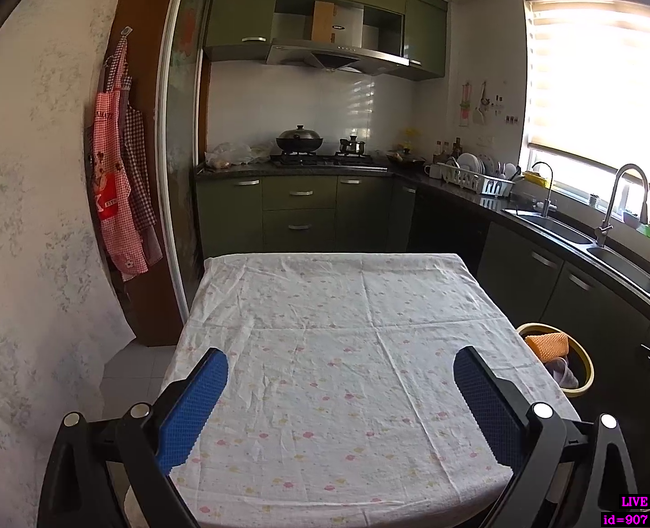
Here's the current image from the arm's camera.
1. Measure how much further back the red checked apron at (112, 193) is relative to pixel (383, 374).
18.0 inches
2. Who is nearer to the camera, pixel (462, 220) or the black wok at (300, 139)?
pixel (462, 220)
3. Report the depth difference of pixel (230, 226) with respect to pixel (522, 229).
30.3 inches
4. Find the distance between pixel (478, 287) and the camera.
22.4 inches
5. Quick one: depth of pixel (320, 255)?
24.9 inches
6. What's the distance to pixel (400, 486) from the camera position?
8.1 inches
